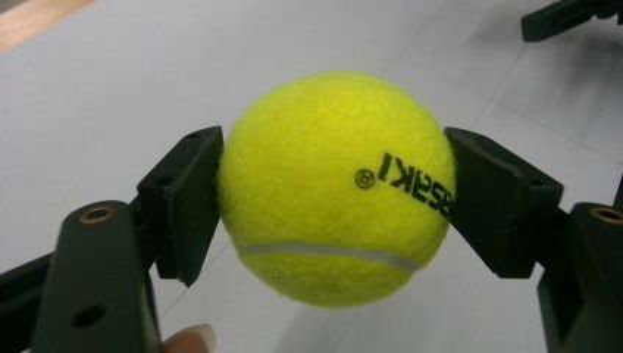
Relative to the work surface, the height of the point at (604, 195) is 0.0 cm.
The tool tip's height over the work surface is 11.7 cm.
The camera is 20.8 cm above the work surface.
